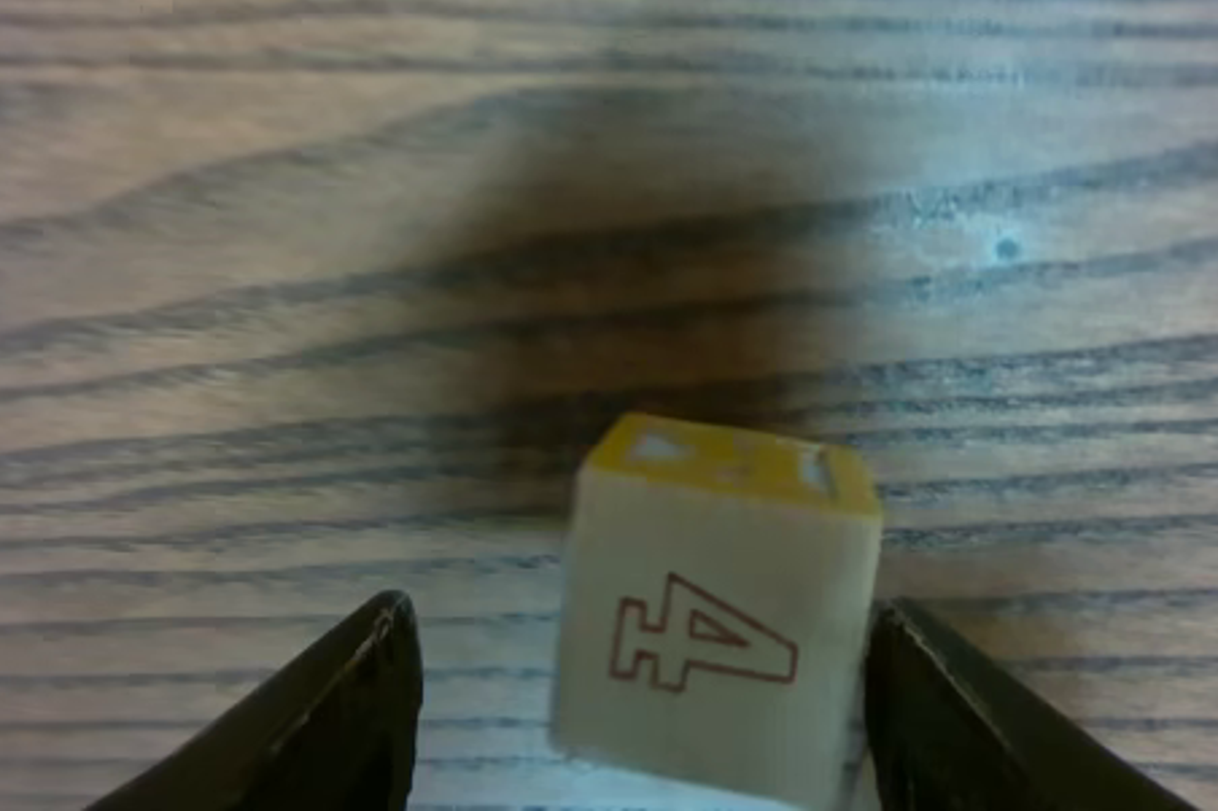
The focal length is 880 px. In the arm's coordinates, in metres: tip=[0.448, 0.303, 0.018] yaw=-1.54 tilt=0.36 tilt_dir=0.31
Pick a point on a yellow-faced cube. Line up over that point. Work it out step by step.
Yellow-faced cube: pixel (728, 515)
Going straight down, the gripper lands at: (637, 643)
Offset right in the picture ≈ 0.010 m
Offset up in the picture ≈ 0.017 m
Picture right, in the arm's axes = (cos(yaw), sin(yaw)) = (cos(-1.54), sin(-1.54)) = (0.031, -1.000)
Picture up, in the arm's axes = (-sin(yaw), cos(yaw)) = (1.000, 0.031)
Move = offset right × picture right + offset up × picture up = 0.010 × (0.031, -1.000) + 0.017 × (1.000, 0.031) = (0.017, -0.009) m
Goal = tip + move = (0.448, 0.303) + (0.017, -0.009) = (0.465, 0.294) m
Distance to move = √(0.017² + (-0.009)²) = 0.019 m
Lined up before moving (within 0.02 m)? 0.019 < 0.02, so yes
